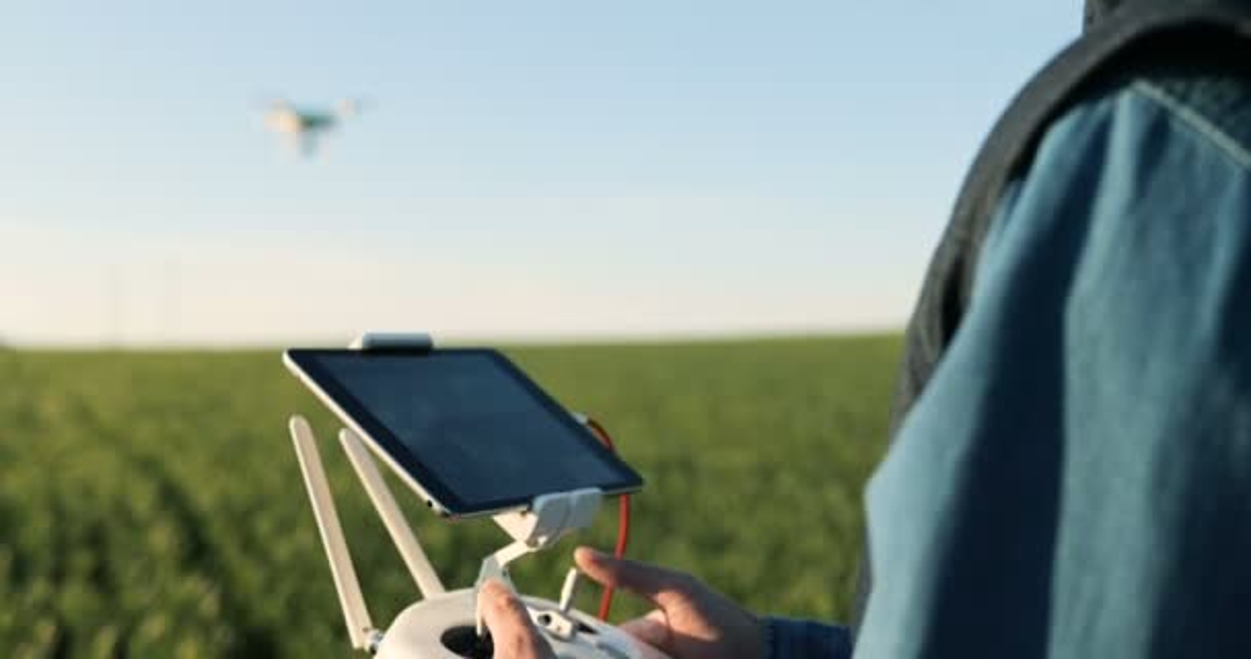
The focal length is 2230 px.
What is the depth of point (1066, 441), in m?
0.873
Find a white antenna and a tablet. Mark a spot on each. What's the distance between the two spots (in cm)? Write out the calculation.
White antenna: pixel (332, 538), depth ≈ 144.1 cm
Tablet: pixel (461, 427), depth ≈ 132.9 cm
Gap across the image ≈ 12.0 cm
Depth gap = 144.1 − 132.9 = 11.2 cm
Total distance = √(gap across the image² + depth gap²) = √(12.0² + 11.2²) = 16.4 cm
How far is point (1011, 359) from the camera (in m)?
0.873
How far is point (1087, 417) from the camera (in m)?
0.870
